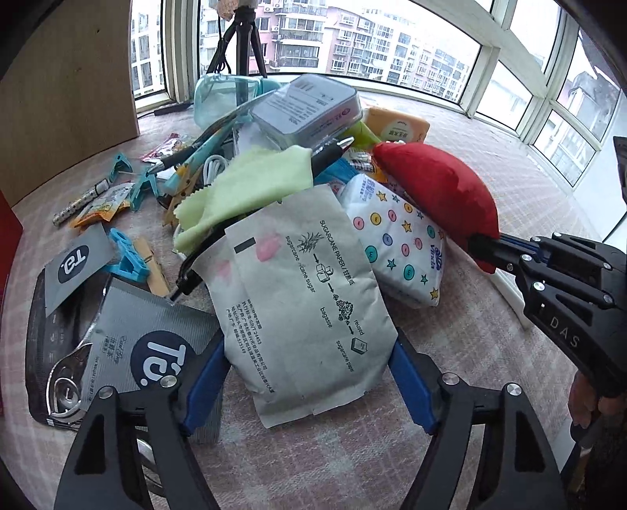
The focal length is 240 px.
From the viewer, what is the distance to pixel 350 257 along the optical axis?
3.89 inches

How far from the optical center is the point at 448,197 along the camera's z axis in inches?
4.45

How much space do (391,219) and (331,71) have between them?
0.528 meters

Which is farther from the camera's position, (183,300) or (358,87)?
(358,87)

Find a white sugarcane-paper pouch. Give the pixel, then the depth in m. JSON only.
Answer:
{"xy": [305, 298], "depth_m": 0.095}

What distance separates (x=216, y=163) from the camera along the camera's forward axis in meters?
0.175

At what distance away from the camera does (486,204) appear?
0.347 feet

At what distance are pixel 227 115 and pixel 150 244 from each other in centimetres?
12.9

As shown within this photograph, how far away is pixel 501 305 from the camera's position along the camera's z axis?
16.6 cm

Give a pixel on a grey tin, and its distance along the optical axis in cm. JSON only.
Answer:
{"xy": [308, 106], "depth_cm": 14.5}

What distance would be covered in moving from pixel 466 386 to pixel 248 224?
0.108 metres

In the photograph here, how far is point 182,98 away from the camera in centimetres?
31.3

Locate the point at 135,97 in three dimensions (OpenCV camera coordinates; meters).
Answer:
(-0.348, -0.336, 0.295)

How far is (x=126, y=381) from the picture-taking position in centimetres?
7.9

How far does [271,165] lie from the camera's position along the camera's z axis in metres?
0.123

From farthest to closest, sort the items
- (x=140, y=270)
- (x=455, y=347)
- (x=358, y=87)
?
(x=358, y=87), (x=455, y=347), (x=140, y=270)

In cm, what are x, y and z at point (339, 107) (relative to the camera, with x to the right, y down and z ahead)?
(2.0, -10.9, 14.0)

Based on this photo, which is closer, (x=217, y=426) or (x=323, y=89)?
(x=217, y=426)

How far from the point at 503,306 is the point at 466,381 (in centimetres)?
9.0
